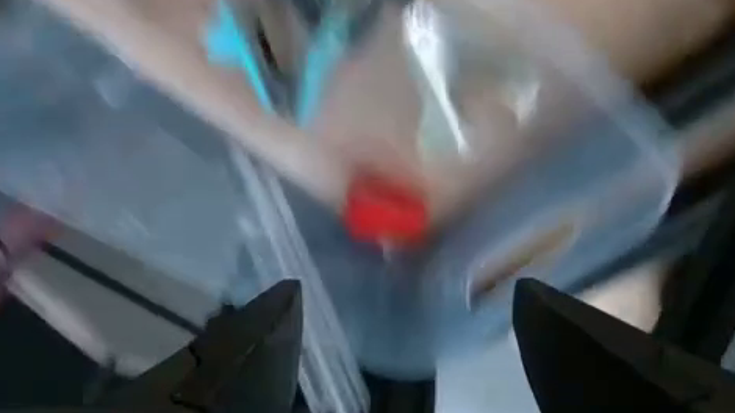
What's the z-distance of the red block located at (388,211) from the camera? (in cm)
About 26.3 centimetres.
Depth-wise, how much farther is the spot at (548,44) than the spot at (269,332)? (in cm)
Around 12.1 centimetres deeper.
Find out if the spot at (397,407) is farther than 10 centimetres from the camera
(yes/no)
Yes
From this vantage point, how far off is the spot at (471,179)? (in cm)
It's 24.7 centimetres away.
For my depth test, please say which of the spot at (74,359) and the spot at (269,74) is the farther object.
I'd go with the spot at (74,359).
